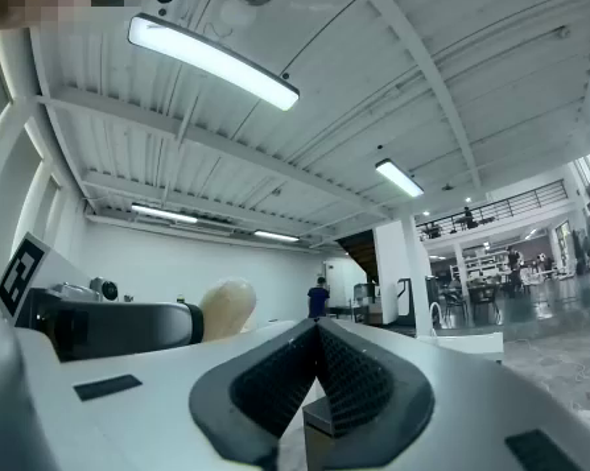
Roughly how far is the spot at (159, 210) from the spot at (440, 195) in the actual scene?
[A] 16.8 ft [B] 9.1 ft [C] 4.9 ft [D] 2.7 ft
[A] 16.8 ft

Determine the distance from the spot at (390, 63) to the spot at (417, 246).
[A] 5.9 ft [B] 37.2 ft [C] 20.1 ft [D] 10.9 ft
[D] 10.9 ft

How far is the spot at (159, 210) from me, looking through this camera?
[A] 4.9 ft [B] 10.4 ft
[B] 10.4 ft

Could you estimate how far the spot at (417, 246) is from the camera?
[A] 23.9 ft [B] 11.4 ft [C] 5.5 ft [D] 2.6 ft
[B] 11.4 ft

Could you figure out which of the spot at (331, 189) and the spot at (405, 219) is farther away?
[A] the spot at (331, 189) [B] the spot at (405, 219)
[B] the spot at (405, 219)

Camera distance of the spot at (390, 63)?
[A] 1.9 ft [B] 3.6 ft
[B] 3.6 ft

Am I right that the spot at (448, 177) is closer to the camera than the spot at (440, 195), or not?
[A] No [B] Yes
[B] Yes

